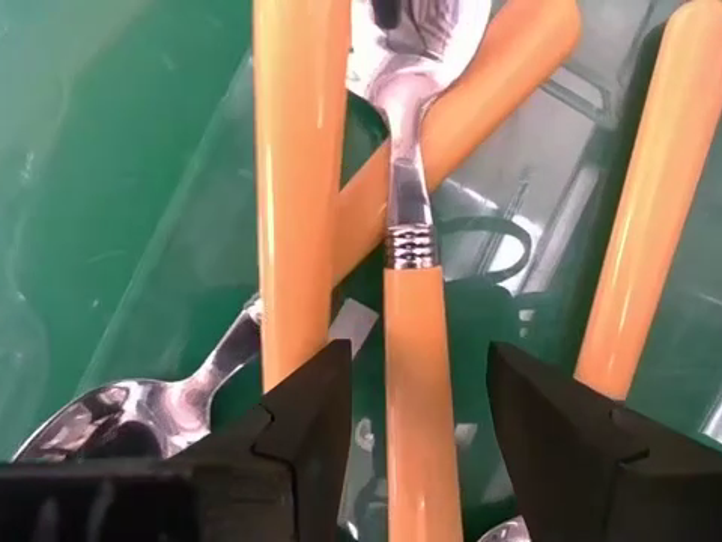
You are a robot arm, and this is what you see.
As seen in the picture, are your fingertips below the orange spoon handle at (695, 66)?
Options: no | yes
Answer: yes
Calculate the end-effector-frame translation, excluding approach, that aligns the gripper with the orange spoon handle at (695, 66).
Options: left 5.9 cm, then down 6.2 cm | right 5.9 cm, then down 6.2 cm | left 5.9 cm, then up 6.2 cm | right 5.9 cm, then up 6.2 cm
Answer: right 5.9 cm, then up 6.2 cm
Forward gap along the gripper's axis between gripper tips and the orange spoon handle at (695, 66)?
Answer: 1.9 cm.
